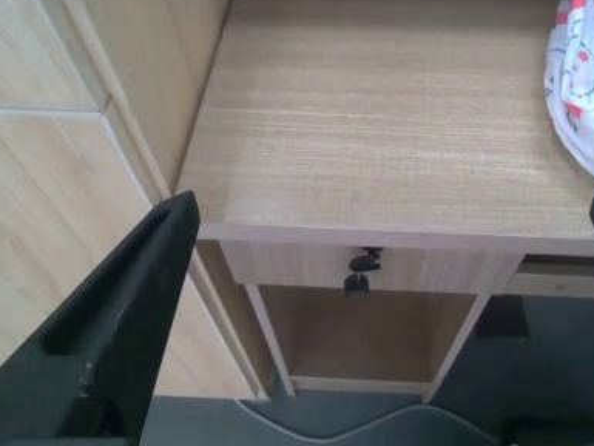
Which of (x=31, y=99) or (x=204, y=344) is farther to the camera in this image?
(x=204, y=344)

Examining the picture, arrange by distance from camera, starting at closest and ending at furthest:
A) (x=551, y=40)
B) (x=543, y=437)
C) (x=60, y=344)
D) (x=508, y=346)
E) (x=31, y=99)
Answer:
1. (x=60, y=344)
2. (x=31, y=99)
3. (x=551, y=40)
4. (x=543, y=437)
5. (x=508, y=346)

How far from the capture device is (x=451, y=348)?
742 mm

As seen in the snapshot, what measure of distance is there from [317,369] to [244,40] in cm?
63.4

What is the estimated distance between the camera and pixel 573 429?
97.6 cm

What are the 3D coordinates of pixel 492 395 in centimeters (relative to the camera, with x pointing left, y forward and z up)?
(-41.1, 102.9, -36.3)

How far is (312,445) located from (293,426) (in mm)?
52

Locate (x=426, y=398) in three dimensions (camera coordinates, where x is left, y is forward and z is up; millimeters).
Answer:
(-264, 1007, -356)

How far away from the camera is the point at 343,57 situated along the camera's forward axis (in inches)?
21.53

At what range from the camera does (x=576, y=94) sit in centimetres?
44.5

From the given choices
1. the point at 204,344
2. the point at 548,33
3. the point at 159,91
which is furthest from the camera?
the point at 204,344

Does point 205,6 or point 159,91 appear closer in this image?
point 159,91

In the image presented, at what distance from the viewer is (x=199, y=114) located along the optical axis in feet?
1.678

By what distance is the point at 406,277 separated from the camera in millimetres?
515

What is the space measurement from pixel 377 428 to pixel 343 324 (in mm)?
221

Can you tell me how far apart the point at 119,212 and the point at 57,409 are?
41.0cm

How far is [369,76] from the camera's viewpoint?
530 mm

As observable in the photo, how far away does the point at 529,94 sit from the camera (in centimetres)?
50.4

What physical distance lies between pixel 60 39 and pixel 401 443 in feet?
3.091

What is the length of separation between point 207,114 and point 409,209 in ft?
0.721

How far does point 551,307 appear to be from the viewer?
1136mm

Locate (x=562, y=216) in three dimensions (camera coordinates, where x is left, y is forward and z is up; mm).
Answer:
(-229, 421, 5)

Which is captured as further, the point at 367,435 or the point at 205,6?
the point at 367,435
